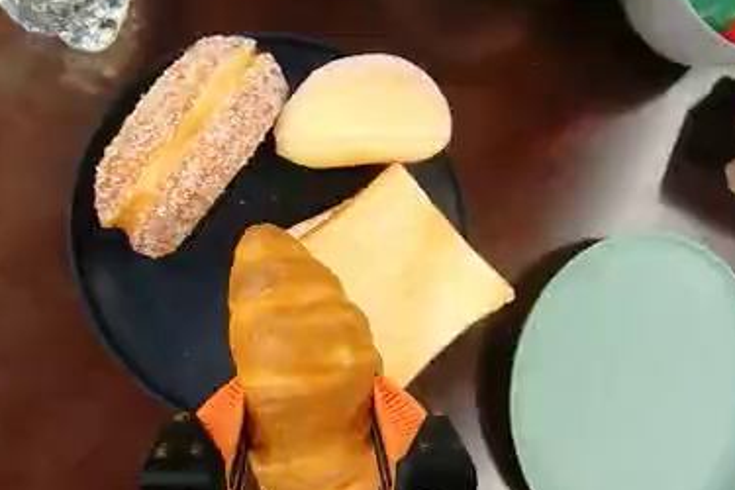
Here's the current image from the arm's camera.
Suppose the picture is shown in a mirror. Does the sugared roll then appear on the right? yes
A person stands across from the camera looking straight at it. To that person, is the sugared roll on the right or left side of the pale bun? right
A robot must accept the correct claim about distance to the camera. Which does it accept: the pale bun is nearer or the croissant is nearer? the croissant is nearer
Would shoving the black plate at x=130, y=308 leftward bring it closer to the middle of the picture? no
